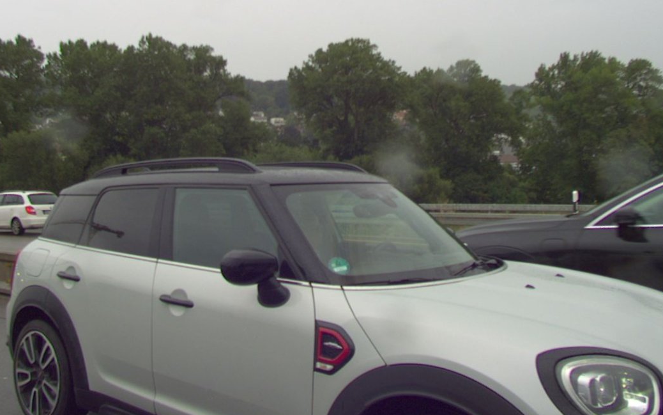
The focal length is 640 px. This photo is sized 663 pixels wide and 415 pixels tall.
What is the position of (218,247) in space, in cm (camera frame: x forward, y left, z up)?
(449, 80, -28)

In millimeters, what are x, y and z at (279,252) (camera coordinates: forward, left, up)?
(4624, 376, -314)

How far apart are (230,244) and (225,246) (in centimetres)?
15

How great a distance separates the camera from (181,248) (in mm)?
5096

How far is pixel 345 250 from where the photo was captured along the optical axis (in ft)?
14.0

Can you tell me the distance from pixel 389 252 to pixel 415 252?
164 millimetres

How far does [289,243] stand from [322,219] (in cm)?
33

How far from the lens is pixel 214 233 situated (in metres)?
4.40

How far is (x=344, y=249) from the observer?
13.7 feet

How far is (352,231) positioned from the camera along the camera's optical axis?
423 cm

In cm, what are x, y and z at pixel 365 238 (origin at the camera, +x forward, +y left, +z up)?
(419, -22, -20)

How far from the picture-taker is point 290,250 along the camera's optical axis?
15.6ft

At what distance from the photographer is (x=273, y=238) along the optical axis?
4648 millimetres

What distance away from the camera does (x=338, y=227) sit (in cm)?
420

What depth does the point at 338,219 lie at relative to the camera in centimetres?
428
